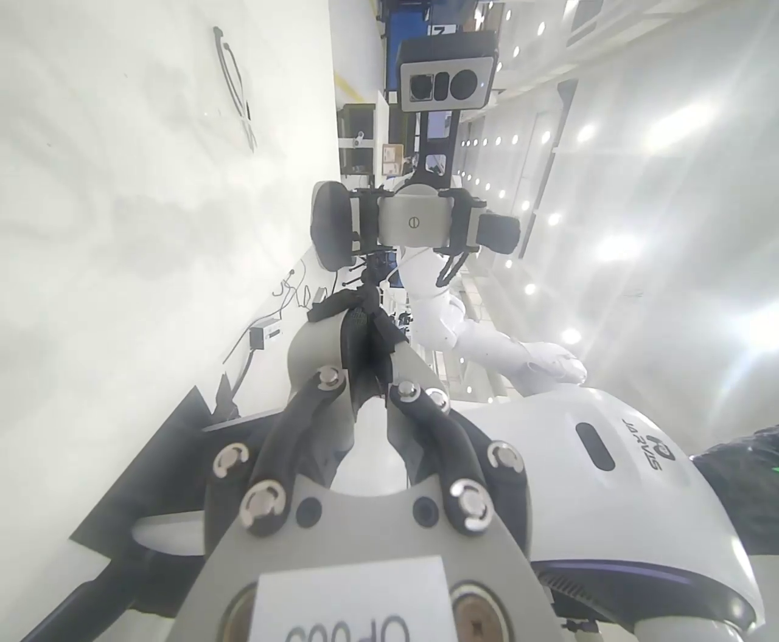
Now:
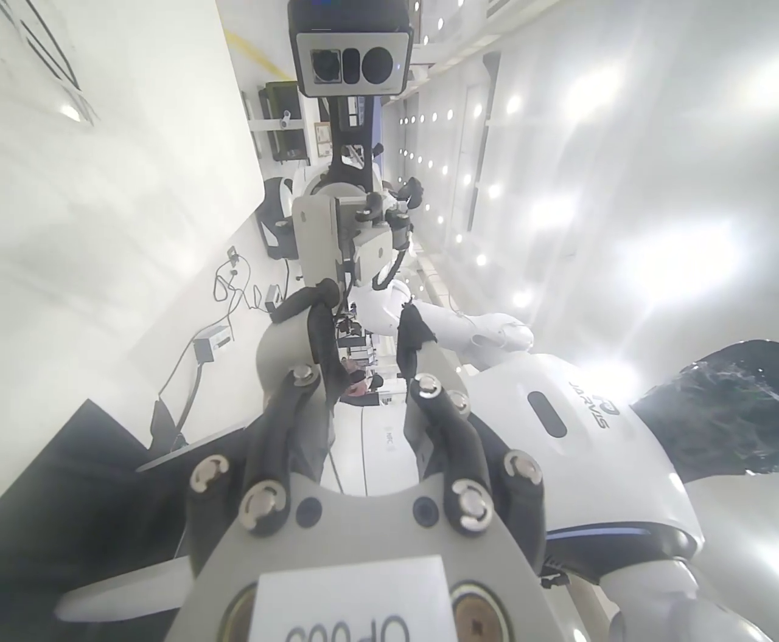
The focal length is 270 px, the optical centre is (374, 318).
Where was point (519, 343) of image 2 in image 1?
[572, 375]
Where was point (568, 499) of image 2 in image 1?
[607, 532]
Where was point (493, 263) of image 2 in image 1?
[544, 294]
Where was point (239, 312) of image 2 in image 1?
[290, 308]
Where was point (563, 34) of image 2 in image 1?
[651, 66]
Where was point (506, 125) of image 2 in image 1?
[575, 153]
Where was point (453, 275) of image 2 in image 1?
[497, 301]
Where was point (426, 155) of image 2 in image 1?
[485, 178]
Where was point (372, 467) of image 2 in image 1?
hidden
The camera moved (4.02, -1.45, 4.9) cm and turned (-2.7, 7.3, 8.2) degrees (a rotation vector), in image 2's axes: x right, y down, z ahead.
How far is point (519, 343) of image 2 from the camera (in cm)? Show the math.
Same point in image 1: (572, 375)
Lens distortion: small
Without the rotation = (572, 375) rotated by (2.7, -7.3, -8.2) degrees = (527, 334)
Parallax in y = 334 - 343 = -9 px, too small to triangulate
Estimated depth ~ 55.6 cm
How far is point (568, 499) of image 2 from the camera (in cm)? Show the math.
Same point in image 1: (607, 532)
Lens distortion: small
Without the rotation = (607, 532) rotated by (2.7, -7.3, -8.2) degrees = (570, 465)
Parallax in y = 465 - 499 = -34 px
Pixels from centre = 465 - 318 = 147 px
Depth = (focal length * move down - pixels from centre * move ahead) / parallax = (270 * (-1.45) - 147 * 4.9) / (-34) = (-391.5 - 720.3) / (-34) = -1111.8 / (-34) = 32.7 cm
